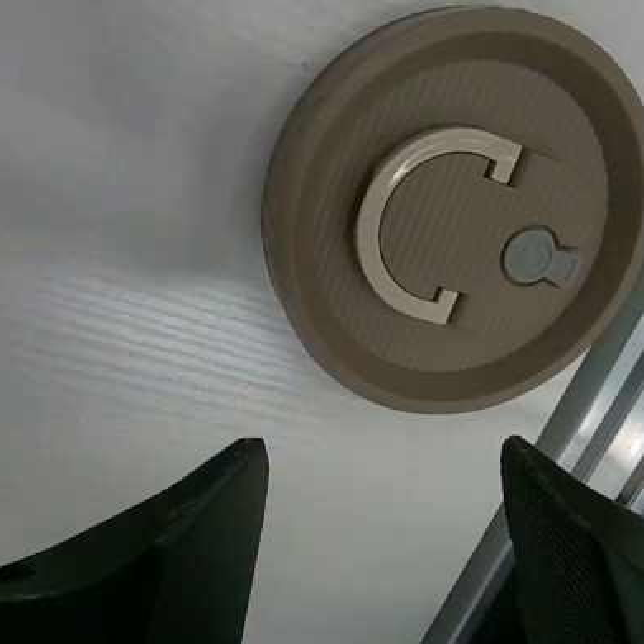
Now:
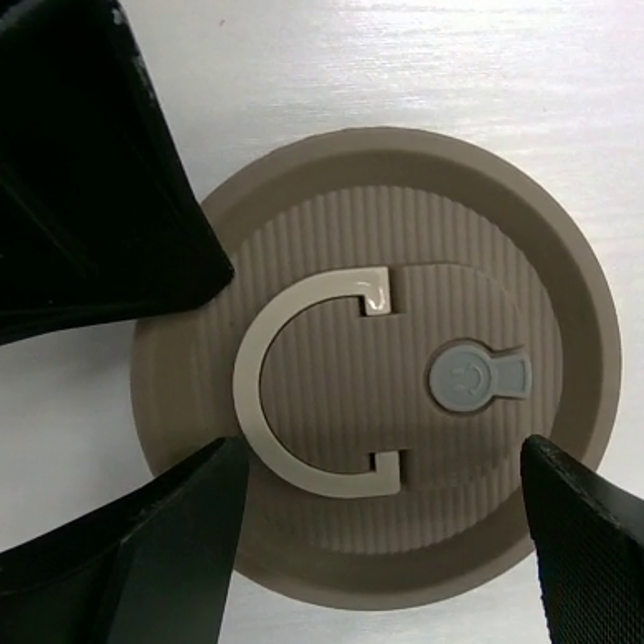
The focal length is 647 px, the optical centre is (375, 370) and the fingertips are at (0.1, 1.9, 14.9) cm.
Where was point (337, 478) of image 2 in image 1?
[407, 296]
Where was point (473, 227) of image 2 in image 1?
[590, 144]
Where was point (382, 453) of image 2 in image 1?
[447, 290]
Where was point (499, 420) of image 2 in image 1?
[536, 296]
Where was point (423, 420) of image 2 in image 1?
[488, 276]
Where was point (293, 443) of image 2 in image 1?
[390, 255]
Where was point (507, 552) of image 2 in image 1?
[490, 395]
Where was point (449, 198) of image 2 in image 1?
[584, 113]
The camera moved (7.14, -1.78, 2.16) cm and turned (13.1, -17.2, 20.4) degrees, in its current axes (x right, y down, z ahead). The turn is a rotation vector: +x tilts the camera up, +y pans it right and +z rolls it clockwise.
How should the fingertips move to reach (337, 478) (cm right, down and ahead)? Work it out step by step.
Same point in image 1: (407, 296)
Lens distortion: small
Without the rotation = (407, 296) rotated by (-13.1, 17.2, -20.4) degrees = (604, 400)
Parallax in x = 604 - 337 = 267 px
Pixels from centre = 604 - 375 = 229 px
Depth = (focal length * move right - pixels from centre * move ahead) / parallax = (647 * 7.14 - 229 * 2.16) / 267 = (4619.58 - 494.64) / 267 = 4124.94 / 267 = 15.4 cm
Right of the camera = (x - centre x) * depth / focal length = (337 - 375) * 15.4 / 647 = -0.9 cm
Down from the camera = (y - centre y) * depth / focal length = (478 - 370) * 15.4 / 647 = 2.6 cm
Offset = (right, down, depth) - fingertips = (-0.9, 2.6, 15.4) - (0.1, 1.9, 14.9) = (-1.0, 0.7, 0.5) cm
Between the fingers? yes
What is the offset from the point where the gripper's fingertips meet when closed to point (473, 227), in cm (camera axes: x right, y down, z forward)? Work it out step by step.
Same point in image 1: (590, 144)
Lens distortion: small
Without the rotation = (590, 144) rotated by (-13.1, 17.2, -20.4) degrees = (730, 180)
Parallax in x = 730 - 473 = 257 px
Pixels from centre = 730 - 375 = 355 px
Depth = (focal length * move right - pixels from centre * move ahead) / parallax = (647 * 7.14 - 355 * 2.16) / 257 = (4619.58 - 766.8) / 257 = 3852.78 / 257 = 15.0 cm
Right of the camera = (x - centre x) * depth / focal length = (473 - 375) * 15.0 / 647 = 2.3 cm
Down from the camera = (y - centre y) * depth / focal length = (227 - 370) * 15.0 / 647 = -3.3 cm
Offset = (right, down, depth) - fingertips = (2.3, -3.3, 15.0) - (0.1, 1.9, 14.9) = (2.2, -5.2, 0.1) cm
Between the fingers? no
